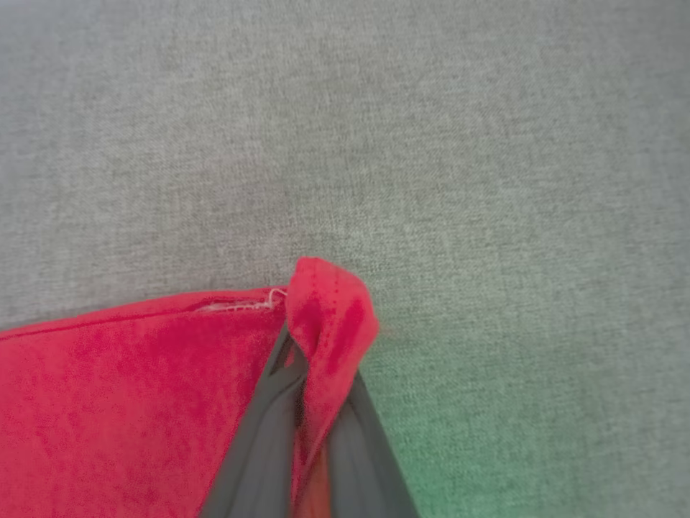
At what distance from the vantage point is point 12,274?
0.11m

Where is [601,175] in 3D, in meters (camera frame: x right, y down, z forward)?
(0.091, -0.030, 0.133)

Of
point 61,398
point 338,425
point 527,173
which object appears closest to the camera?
point 338,425

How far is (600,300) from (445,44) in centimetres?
11.0

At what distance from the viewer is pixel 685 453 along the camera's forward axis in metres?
0.11

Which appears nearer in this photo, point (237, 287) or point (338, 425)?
point (338, 425)

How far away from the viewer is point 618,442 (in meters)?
0.11

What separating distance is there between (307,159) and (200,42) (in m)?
0.07

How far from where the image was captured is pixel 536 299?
120 millimetres

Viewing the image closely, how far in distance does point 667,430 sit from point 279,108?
166 millimetres

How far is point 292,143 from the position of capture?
12.7cm

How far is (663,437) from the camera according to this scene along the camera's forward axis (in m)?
0.11

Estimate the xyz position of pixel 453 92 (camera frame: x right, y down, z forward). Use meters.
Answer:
(0.041, -0.063, 0.138)

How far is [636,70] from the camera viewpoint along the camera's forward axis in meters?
0.15

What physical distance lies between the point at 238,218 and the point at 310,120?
46 mm

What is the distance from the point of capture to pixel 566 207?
129mm

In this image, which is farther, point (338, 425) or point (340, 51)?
point (340, 51)

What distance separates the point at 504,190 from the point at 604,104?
57mm

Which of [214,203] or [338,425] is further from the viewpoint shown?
[214,203]

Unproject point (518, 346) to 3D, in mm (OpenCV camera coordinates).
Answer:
(54, 27, 116)

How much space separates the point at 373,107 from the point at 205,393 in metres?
0.11

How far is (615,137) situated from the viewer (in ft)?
0.45

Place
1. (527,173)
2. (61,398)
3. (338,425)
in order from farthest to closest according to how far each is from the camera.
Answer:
(527,173), (61,398), (338,425)
